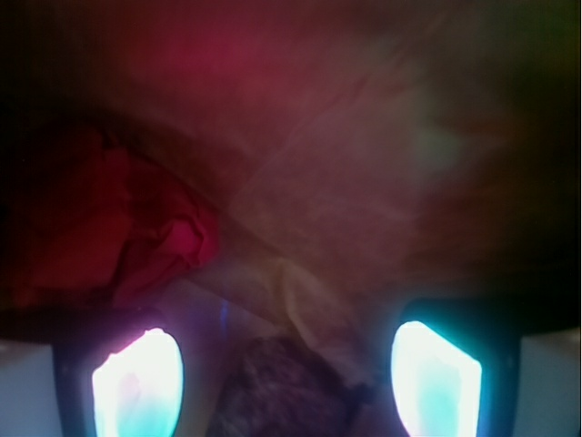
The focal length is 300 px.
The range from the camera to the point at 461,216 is 3.5 inches.
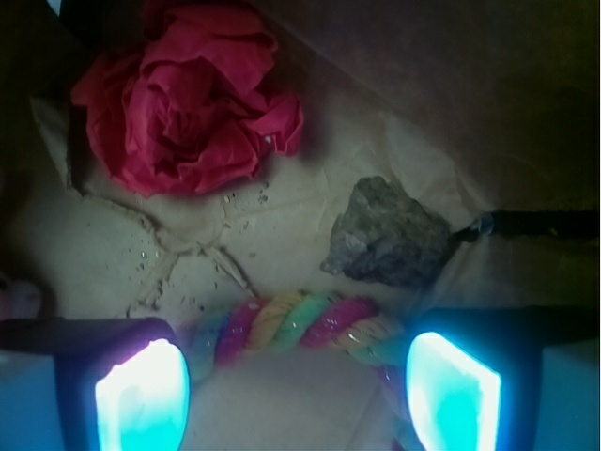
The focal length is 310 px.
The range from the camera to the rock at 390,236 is 3.4 inches.
